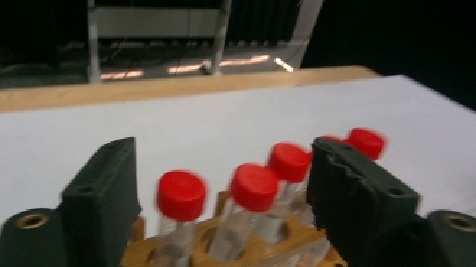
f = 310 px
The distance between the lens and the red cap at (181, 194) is 12.1 centimetres.
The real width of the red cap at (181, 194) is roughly 1.8 centimetres.
